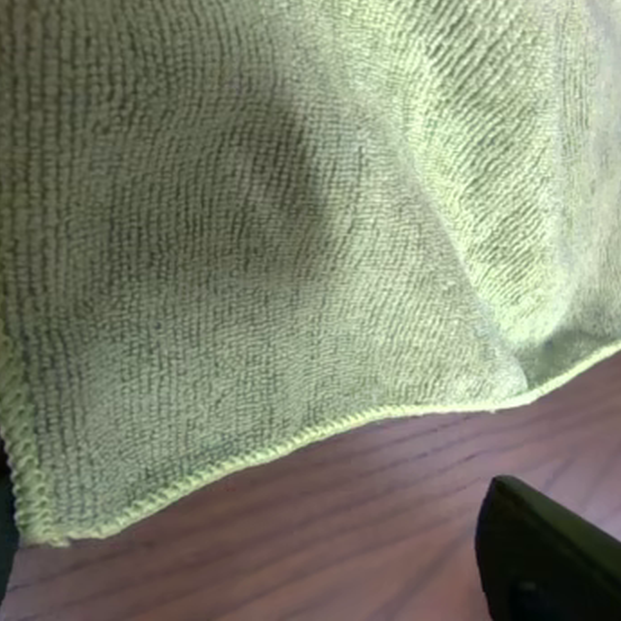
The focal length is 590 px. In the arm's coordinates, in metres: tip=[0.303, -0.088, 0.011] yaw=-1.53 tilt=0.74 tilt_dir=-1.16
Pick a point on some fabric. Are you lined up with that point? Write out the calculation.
Fabric: pixel (314, 171)
Spot straight below the gripper: (151, 449)
Gap right in the image ≈ 0.034 m
Gap up in the image ≈ 0.053 m
Image right, in the arm's axes = (cos(yaw), sin(yaw)) = (cos(-1.53), sin(-1.53)) = (0.041, -0.999)
Image up, in the arm's axes = (-sin(yaw), cos(yaw)) = (0.999, 0.041)
Move = gap right × image right + gap up × image up = 0.034 × (0.041, -0.999) + 0.053 × (0.999, 0.041) = (0.054, -0.032) m
New position = tip + move = (0.303, -0.088) + (0.054, -0.032) = (0.357, -0.120) m
Distance to move = √(0.054² + (-0.032)²) = 0.063 m
Lined up (within 0.02 m)? 0.063 ≥ 0.02, so no
